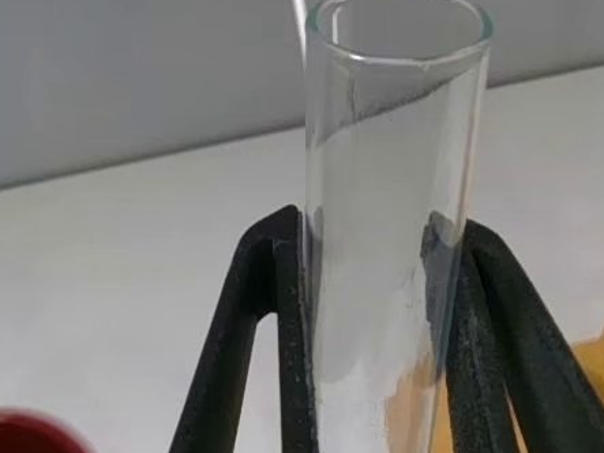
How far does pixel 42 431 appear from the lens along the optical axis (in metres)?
0.261

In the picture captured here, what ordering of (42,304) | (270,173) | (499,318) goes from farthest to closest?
(270,173)
(42,304)
(499,318)

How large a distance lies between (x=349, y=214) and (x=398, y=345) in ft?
0.068

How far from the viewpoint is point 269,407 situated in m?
0.346

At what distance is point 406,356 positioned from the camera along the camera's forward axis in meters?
0.118

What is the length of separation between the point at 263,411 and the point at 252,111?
0.155m

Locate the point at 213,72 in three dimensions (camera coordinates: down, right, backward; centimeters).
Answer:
(-7.0, -4.1, -41.0)

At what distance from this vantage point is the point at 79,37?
0.381 meters

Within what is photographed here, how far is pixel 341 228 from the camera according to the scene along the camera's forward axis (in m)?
0.109

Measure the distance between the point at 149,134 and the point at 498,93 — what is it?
174 millimetres

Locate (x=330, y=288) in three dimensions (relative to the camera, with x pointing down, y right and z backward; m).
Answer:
(0.008, 0.004, -0.114)

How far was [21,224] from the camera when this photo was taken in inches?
16.98

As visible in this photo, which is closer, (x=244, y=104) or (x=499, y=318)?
(x=499, y=318)

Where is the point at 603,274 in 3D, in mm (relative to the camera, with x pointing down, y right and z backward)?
(21, 127, -372)

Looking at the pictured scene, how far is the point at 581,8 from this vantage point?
0.412 metres

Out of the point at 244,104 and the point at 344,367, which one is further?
the point at 244,104

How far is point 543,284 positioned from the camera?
373 millimetres

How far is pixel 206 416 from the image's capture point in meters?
0.095

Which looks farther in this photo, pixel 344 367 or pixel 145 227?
pixel 145 227

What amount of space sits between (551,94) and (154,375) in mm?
234

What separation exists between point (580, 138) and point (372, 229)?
33.6 centimetres

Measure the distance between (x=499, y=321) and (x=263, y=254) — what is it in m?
0.034

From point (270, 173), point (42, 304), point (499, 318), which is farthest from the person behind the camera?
point (270, 173)
